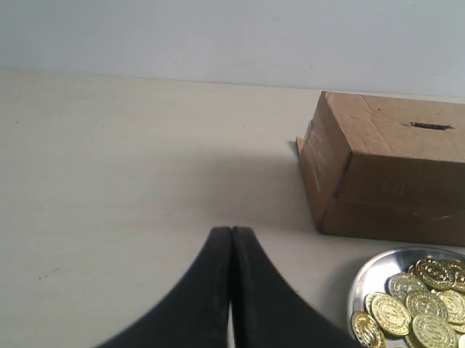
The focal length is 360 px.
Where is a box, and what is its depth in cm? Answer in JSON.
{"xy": [392, 175], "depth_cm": 32.6}
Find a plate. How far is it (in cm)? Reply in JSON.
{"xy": [363, 278], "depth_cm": 31.9}
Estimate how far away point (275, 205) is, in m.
0.405
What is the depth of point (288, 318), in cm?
6.8
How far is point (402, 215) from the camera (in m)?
0.356
